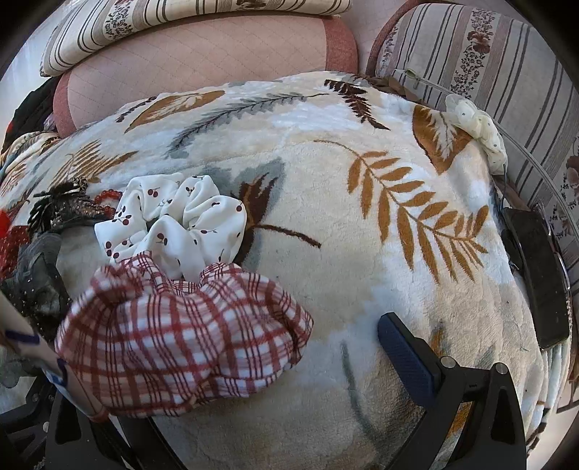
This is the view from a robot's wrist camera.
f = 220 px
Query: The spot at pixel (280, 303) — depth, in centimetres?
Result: About 7.5 cm.
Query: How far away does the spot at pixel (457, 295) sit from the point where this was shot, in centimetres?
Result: 11.2 cm or so.
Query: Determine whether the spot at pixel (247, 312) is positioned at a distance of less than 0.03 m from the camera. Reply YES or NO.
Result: NO
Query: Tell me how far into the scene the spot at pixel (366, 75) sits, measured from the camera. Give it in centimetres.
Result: It's 39.1 cm away.
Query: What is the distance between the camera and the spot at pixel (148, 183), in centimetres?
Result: Maybe 11.4 cm.
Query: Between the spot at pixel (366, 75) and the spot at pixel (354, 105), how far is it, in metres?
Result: ~0.269 m
